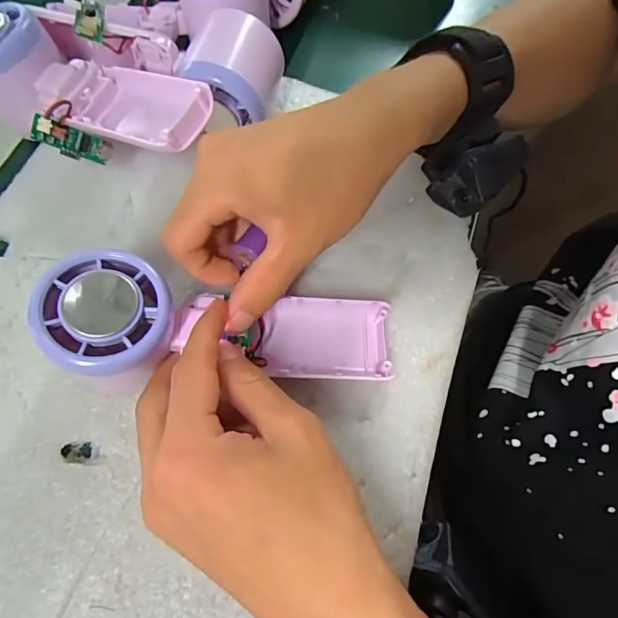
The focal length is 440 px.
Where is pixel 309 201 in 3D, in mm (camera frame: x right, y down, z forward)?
(0, -47, 192)

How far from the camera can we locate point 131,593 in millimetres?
191

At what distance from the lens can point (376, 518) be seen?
0.677 ft

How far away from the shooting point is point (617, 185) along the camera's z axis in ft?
2.53

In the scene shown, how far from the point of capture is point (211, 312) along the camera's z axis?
196 mm

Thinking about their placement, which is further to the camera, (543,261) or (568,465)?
(543,261)

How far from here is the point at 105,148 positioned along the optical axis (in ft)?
0.82

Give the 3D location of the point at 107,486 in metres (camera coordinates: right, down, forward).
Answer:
(-0.096, 0.085, 0.208)

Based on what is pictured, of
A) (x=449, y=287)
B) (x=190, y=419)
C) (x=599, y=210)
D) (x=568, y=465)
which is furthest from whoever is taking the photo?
(x=599, y=210)

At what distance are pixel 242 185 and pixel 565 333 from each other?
7.57 inches

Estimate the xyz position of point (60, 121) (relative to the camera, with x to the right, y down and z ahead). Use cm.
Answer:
(-13.5, -10.2, 23.6)

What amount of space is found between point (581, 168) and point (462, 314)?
0.71 m

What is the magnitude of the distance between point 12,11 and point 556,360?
0.37 m

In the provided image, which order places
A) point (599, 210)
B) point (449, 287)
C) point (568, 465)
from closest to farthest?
point (568, 465) → point (449, 287) → point (599, 210)

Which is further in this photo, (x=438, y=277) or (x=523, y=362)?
(x=523, y=362)

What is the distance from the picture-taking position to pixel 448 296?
24.8 cm

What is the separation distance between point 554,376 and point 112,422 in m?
0.24

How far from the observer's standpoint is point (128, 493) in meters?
0.21

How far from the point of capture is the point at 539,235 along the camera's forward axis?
0.84m

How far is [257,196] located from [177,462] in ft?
0.36

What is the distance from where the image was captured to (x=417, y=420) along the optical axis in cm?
22.5

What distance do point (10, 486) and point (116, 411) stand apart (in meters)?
0.06

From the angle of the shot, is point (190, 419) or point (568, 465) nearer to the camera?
point (190, 419)
